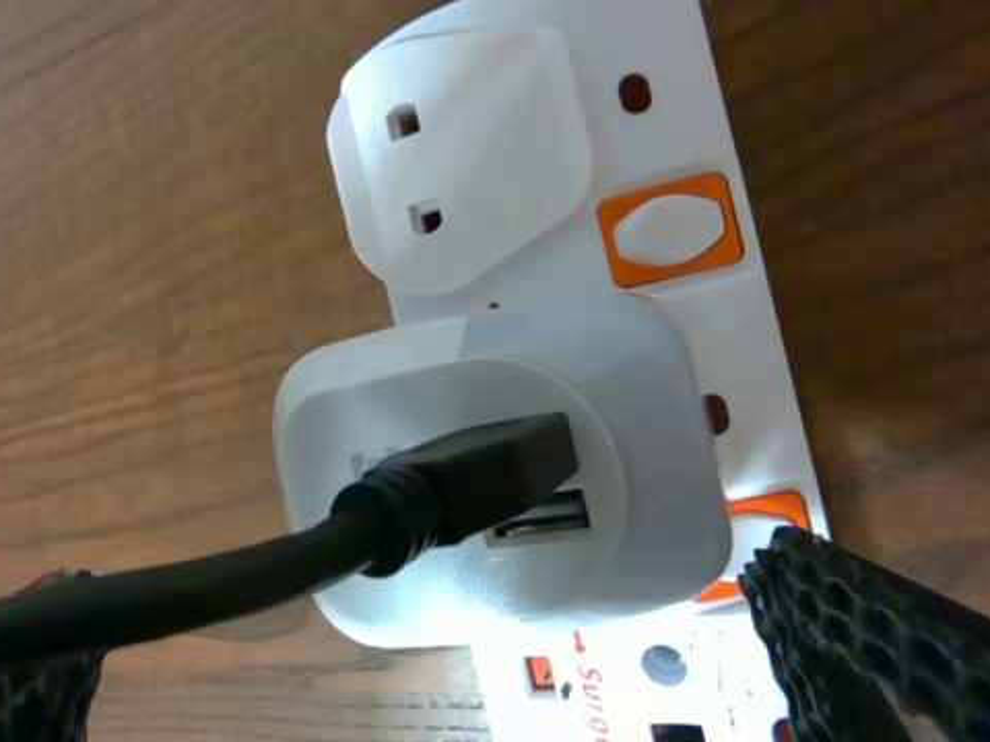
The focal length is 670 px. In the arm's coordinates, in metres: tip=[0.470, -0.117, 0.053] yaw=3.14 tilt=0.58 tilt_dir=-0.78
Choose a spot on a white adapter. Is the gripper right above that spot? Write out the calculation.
White adapter: pixel (663, 464)
Spot straight below the gripper: (402, 607)
Error right in the image ≈ 0.035 m
Error up in the image ≈ 0.023 m
Image right, in the arm's axes = (cos(yaw), sin(yaw)) = (cos(3.14), sin(3.14)) = (-1.000, 0.002)
Image up, in the arm's axes = (-sin(yaw), cos(yaw)) = (-0.002, -1.000)
Move = error right · image right + error up · image up = 0.035 · (-1.000, 0.002) + 0.023 · (-0.002, -1.000) = (-0.035, -0.023) m
Target = tip + move = (0.470, -0.117) + (-0.035, -0.023) = (0.435, -0.140) m
Length of the move = √((-0.035)² + (-0.023)²) = 0.042 m
Lined up (within 0.02 m)? 0.042 ≥ 0.02, so no
